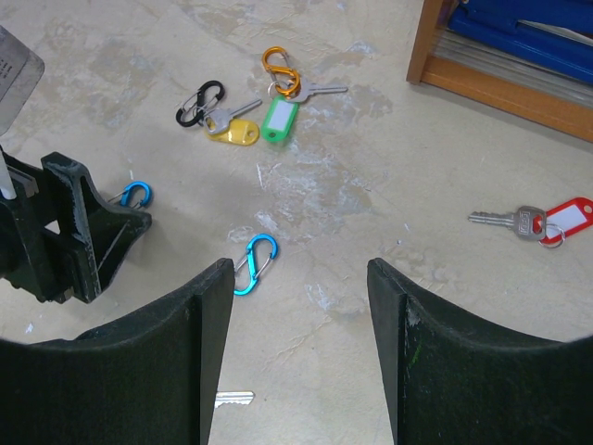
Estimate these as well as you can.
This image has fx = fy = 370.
1. If the gripper closed right now aiming at the yellow-tagged key at (244, 132), on which side of the gripper, from the camera's view, would the yellow-tagged key at (244, 132) be left behind, right or left?
[1] right
[2] left
[2] left
2. Suppose you tipped the photo onto its side so its top edge faced right. Which of the blue clip at (250, 257) or the green-tagged key at (276, 125) would sit nearer the left edge?
[1] the green-tagged key
[2] the blue clip
[2] the blue clip
3. Would the claim 'the red-tagged key at (573, 217) sits to the left of the green-tagged key at (276, 125) from the camera's view' be accurate?
[1] yes
[2] no
[2] no
4. If a level laser beam moves upward across the image from its bottom, which of the blue clip at (250, 257) or the orange clip at (274, 69) does it cross first?
[1] the orange clip
[2] the blue clip
[2] the blue clip
5. Reading this photo left to right like a line of text, which comes first, the red-tagged key at (573, 217) or the blue clip at (250, 257)?
[1] the red-tagged key
[2] the blue clip
[2] the blue clip
6. Viewing the camera frame correctly, on which side of the gripper is the yellow-tagged key at (244, 132), right or left?
[1] right
[2] left
[2] left
